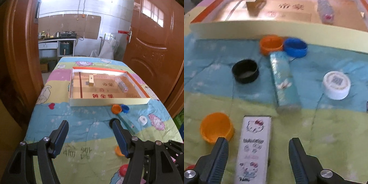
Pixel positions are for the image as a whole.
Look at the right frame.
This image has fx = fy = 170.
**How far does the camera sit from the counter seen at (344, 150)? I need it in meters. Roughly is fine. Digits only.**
0.13

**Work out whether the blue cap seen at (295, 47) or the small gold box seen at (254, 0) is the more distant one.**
small gold box

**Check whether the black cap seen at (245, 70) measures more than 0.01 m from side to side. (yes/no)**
yes

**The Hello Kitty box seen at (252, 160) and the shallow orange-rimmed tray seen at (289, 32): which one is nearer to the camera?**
Hello Kitty box

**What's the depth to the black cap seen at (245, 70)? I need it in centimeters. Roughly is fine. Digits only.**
19

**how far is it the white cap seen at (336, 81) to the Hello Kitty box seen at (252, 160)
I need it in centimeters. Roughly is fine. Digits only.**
11

